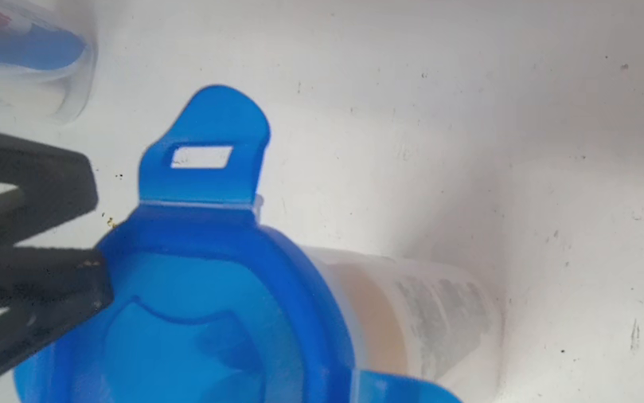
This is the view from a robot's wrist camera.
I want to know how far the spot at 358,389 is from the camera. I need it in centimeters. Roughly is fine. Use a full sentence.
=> The spot at 358,389 sits 10 centimeters from the camera.
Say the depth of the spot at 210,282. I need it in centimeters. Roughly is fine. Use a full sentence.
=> In camera coordinates, the spot at 210,282 has a depth of 12 centimeters.
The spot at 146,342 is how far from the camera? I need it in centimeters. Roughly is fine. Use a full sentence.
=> Along the camera's viewing axis, the spot at 146,342 is 13 centimeters out.
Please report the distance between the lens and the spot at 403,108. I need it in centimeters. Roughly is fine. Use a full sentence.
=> Looking through the camera, the spot at 403,108 is about 26 centimeters away.
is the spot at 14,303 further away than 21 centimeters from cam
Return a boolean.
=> false
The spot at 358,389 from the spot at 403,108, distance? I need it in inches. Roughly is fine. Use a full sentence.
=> The vector from the spot at 358,389 to the spot at 403,108 has a length of 7 inches.
